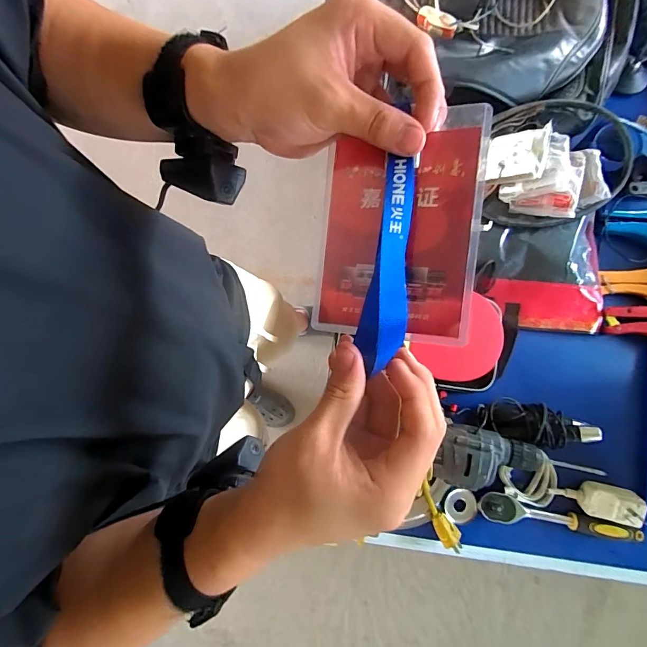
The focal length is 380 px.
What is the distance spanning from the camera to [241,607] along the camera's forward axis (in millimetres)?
1215

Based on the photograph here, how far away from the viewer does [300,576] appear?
1.24 meters

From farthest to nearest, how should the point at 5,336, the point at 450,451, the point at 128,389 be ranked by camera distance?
the point at 450,451
the point at 128,389
the point at 5,336

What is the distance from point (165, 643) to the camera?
122.3 centimetres

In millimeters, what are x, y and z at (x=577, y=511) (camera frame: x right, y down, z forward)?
(391, 288, 591)

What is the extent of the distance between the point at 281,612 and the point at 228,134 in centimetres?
139.5

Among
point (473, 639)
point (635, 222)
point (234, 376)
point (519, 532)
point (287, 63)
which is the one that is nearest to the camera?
point (287, 63)

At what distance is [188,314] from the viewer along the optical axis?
343 millimetres

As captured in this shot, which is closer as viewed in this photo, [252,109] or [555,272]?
[252,109]

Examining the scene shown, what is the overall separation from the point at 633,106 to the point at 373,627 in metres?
1.53

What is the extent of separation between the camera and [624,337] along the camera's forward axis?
2.172ft

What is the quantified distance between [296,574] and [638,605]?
105.1cm

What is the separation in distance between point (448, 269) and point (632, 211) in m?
0.71

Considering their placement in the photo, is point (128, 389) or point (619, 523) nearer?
point (128, 389)

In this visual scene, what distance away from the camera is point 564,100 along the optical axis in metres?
0.69

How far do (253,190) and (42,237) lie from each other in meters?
1.46

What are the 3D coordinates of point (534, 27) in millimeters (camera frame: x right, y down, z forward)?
(418, -587, 757)

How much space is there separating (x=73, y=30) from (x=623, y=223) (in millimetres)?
838

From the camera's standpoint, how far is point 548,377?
2.140 feet

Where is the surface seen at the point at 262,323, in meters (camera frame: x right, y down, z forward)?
(-0.103, 0.000, 0.646)

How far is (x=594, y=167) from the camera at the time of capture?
0.65 metres

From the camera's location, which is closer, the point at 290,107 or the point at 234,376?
the point at 290,107

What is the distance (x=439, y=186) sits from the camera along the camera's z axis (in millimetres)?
225
